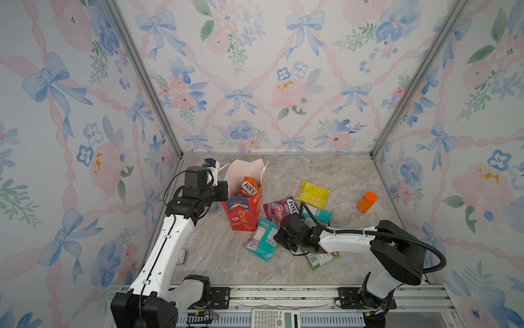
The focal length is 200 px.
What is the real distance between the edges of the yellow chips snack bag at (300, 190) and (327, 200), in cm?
13.9
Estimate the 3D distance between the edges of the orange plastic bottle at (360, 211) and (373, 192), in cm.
11.0
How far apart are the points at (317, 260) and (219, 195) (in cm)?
48.5
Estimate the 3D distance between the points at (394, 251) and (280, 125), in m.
0.821
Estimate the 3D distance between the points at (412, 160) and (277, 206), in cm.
67.2
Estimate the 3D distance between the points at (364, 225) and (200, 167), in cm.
78.1
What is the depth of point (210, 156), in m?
1.225
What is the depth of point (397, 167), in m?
1.070
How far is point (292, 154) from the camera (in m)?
1.238
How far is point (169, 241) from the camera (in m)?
0.460
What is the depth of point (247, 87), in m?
0.962
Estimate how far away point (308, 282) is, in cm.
79.4
